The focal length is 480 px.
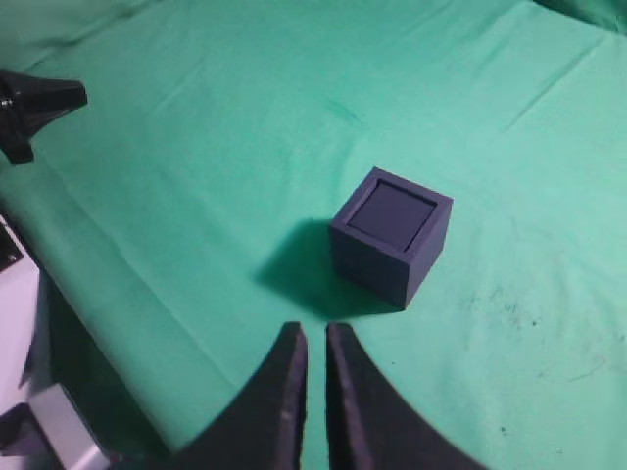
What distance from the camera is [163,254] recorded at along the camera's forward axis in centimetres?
51.2

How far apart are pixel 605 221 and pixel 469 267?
149 mm

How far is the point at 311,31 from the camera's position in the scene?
0.753 meters

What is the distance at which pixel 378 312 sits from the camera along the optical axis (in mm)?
449

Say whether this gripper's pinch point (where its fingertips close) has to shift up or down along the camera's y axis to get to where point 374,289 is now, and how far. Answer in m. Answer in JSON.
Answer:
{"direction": "down", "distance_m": 0.043}

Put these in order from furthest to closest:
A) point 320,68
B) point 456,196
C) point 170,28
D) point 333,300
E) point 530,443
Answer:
point 170,28 > point 320,68 > point 456,196 > point 333,300 > point 530,443

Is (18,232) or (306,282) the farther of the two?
(18,232)

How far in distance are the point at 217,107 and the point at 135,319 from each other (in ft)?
1.040

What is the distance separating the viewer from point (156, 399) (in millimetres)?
420

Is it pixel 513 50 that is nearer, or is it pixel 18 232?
pixel 18 232

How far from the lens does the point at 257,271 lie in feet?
1.601

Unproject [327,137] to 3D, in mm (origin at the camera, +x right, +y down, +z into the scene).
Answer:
(15, -100, 601)

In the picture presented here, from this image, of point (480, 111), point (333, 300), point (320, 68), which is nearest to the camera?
point (333, 300)

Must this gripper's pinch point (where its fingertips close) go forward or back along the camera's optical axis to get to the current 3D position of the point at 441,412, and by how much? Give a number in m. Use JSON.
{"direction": "forward", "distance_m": 0.270}

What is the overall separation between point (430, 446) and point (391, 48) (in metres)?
0.701

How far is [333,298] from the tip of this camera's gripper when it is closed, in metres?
0.345

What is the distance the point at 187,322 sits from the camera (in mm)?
460

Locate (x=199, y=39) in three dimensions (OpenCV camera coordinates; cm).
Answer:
(-18.5, -28.2, 76.7)

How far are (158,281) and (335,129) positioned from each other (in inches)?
11.10

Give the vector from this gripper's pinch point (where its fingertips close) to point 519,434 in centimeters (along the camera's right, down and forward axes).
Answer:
(15.9, 14.3, 25.5)

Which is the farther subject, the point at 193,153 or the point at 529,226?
the point at 193,153

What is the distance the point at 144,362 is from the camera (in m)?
0.440

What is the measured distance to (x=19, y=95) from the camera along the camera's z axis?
45.6 centimetres

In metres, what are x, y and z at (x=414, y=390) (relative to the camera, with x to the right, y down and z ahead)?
(0.083, 0.145, 0.404)

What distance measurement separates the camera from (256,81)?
2.254 ft

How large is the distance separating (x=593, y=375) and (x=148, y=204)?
0.473 m

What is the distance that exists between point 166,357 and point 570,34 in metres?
0.667
